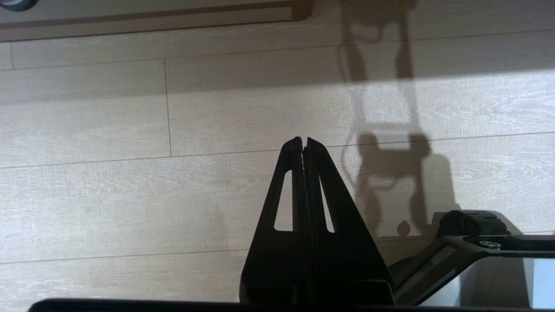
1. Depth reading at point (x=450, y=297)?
321mm
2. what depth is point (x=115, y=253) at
572mm
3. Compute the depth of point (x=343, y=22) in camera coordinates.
544mm
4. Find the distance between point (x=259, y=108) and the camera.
556mm
